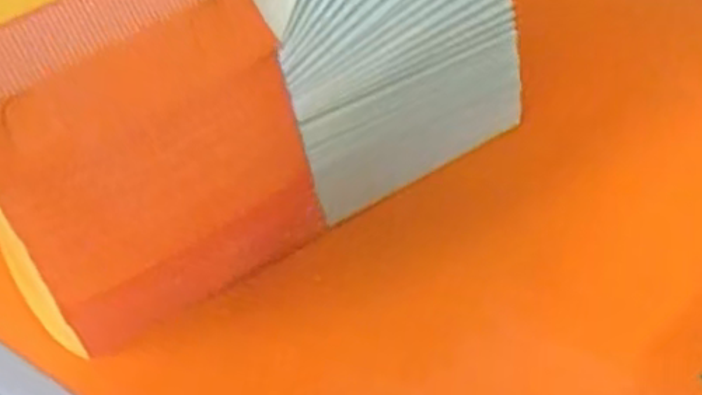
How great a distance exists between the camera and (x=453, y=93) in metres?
0.40

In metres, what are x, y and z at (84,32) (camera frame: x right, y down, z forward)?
(-0.081, -0.050, 0.295)

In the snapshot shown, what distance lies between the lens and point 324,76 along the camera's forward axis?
358mm

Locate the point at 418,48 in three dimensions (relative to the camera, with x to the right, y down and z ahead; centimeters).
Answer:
(2.7, -5.9, 38.0)

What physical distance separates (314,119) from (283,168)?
0.073 feet

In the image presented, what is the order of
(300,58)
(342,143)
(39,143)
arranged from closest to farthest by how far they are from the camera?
(39,143)
(300,58)
(342,143)

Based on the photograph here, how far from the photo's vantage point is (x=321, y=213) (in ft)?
1.32

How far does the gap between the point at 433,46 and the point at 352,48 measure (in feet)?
0.14

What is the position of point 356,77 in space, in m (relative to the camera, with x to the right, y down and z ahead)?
(0.002, -0.046, 0.369)

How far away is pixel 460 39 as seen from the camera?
1.278 ft

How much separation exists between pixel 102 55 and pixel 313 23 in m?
0.08

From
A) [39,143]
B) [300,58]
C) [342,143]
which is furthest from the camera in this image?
[342,143]

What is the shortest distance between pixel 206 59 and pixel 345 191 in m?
0.10

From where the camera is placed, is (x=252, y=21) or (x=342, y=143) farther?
(x=342, y=143)

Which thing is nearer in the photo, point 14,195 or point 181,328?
point 14,195

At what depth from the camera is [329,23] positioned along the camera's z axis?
34.5 centimetres

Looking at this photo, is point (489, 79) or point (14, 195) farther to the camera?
point (489, 79)

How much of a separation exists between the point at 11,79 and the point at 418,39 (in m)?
0.16

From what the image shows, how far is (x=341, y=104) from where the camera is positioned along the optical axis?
0.37 metres

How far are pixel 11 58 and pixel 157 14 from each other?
0.04 meters

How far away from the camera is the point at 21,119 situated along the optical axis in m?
0.30

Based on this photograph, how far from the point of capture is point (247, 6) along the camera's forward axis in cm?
31.8

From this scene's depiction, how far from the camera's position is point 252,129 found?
0.35m
